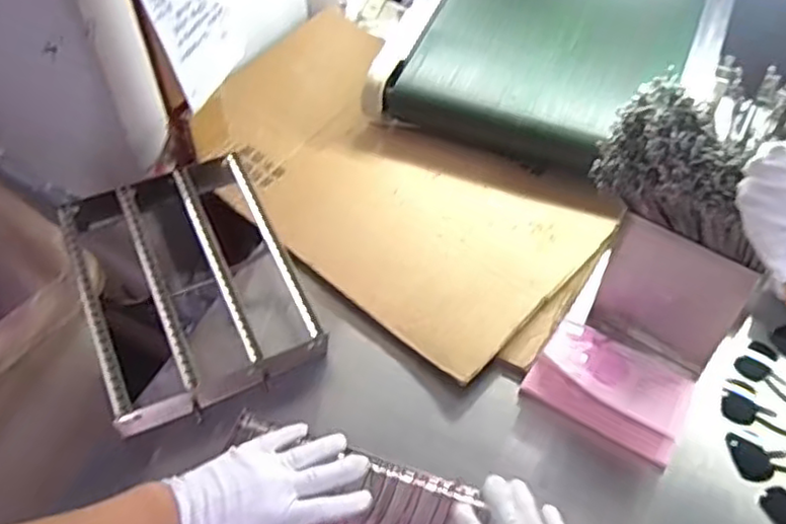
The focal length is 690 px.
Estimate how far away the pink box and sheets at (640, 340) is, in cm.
80.1
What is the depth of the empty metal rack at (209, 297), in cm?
87.9
